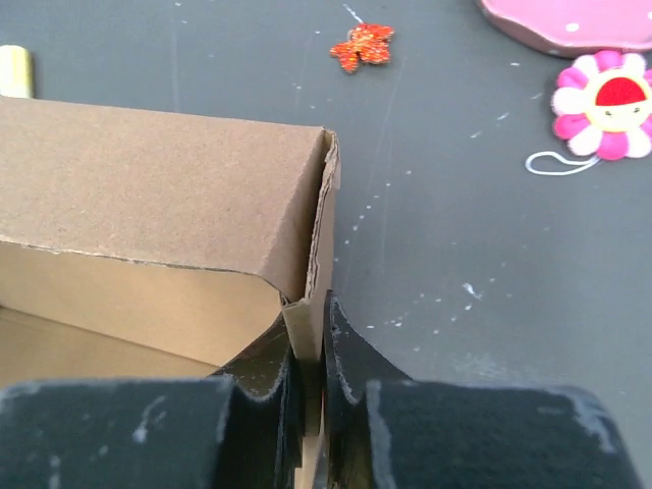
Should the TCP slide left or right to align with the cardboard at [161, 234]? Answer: Left
